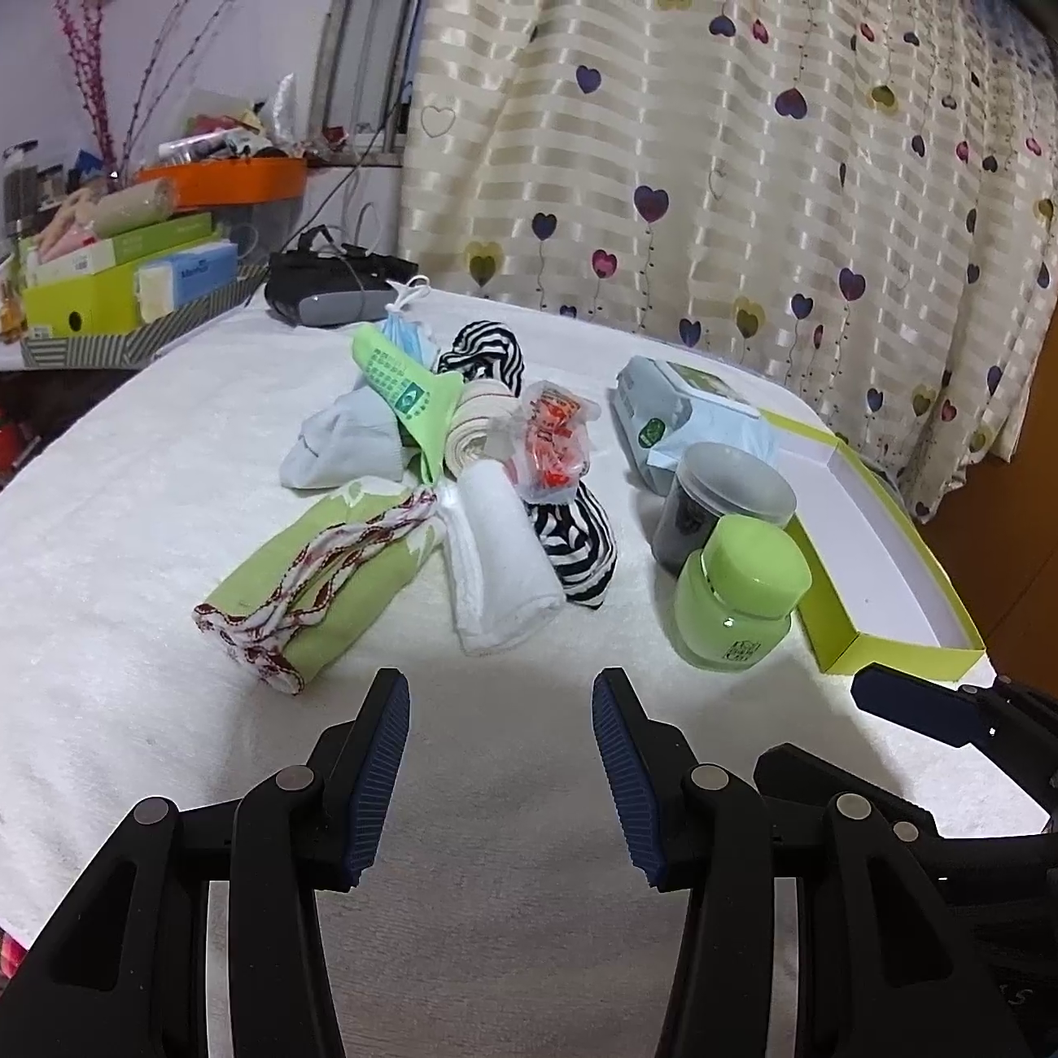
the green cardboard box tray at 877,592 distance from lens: 289mm
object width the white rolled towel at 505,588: 41mm
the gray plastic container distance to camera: 242mm
